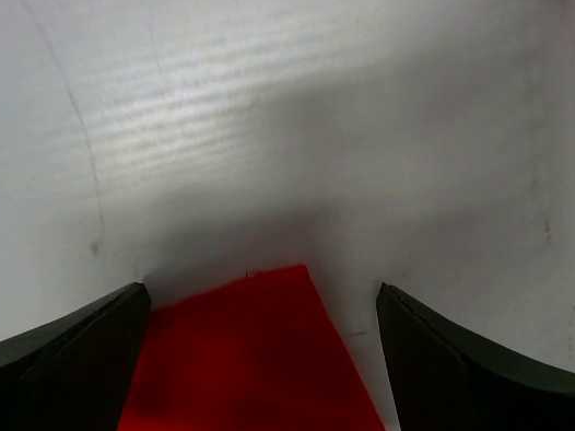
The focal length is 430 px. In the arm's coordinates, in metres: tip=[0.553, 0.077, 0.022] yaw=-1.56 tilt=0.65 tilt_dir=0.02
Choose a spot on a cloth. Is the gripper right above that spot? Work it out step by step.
Cloth: at (249, 408)
Spot straight below the gripper: (262, 293)
Error right in the image: about -0.006 m
Error up in the image: about -0.048 m
Image right, in the arm's axes = (cos(yaw), sin(yaw)) = (cos(-1.56), sin(-1.56)) = (0.011, -1.000)
Image up, in the arm's axes = (-sin(yaw), cos(yaw)) = (1.000, 0.011)
Move = error right * image right + error up * image up = -0.006 * (0.011, -1.000) + (-0.048) * (1.000, 0.011) = (-0.048, 0.005) m
New position = tip + move = (0.553, 0.077) + (-0.048, 0.005) = (0.505, 0.082) m
Length of the move = sqrt((-0.048)^2 + 0.005^2) = 0.048 m
Lined up (within 0.02 m)? 0.048 >= 0.02, so no
